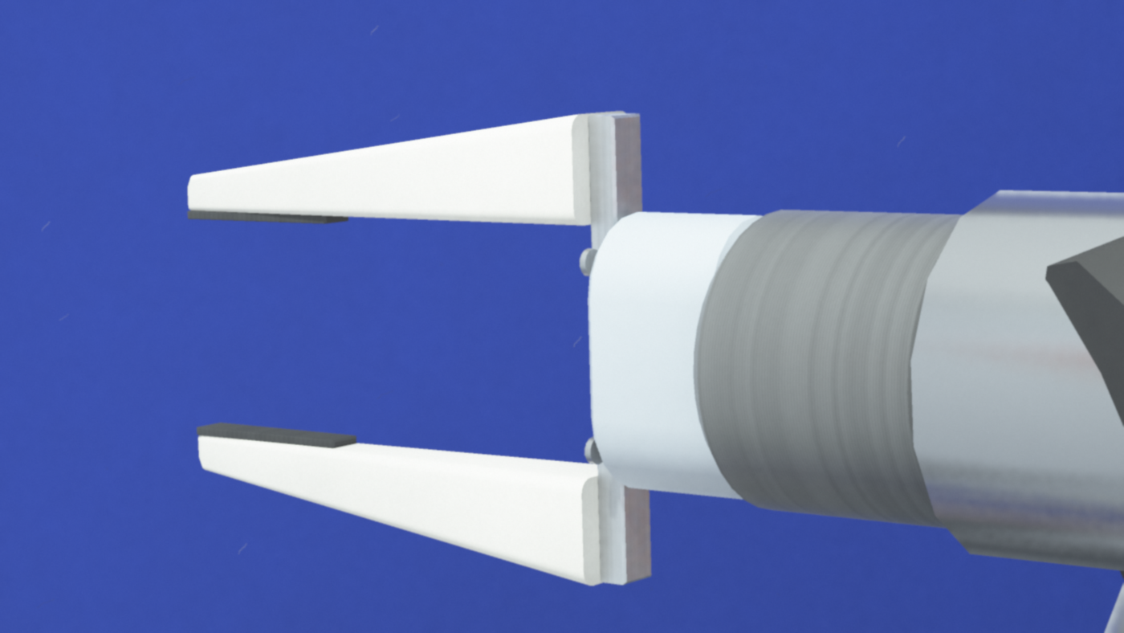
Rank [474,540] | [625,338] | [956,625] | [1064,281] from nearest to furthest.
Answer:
[1064,281] < [625,338] < [474,540] < [956,625]

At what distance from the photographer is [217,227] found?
1600mm

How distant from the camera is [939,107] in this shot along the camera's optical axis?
161.3 cm

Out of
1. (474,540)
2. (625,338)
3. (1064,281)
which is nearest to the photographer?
(1064,281)

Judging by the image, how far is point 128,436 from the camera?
1.57 metres

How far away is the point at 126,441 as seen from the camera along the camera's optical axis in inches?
61.85

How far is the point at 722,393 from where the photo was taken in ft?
1.57

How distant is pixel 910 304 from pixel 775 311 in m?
0.03

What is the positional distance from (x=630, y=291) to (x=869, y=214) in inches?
1.79

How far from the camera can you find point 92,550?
1557mm

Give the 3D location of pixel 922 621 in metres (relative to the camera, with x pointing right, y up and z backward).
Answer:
(0.194, -0.164, -1.543)

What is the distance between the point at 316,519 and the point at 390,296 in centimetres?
13.1

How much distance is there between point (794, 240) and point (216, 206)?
146 mm

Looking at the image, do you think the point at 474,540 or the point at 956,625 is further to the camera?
the point at 956,625

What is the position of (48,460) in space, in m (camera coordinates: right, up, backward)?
(-0.282, -0.079, -1.569)

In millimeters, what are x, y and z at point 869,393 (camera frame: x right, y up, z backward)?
(49, -12, -460)

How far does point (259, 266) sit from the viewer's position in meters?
1.59

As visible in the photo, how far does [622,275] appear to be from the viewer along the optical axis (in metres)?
0.50

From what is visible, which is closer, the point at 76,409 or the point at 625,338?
the point at 625,338

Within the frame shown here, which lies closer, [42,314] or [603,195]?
[603,195]

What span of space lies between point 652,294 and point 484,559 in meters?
1.06

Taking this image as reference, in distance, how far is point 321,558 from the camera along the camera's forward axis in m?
1.55

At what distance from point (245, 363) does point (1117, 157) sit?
0.50m
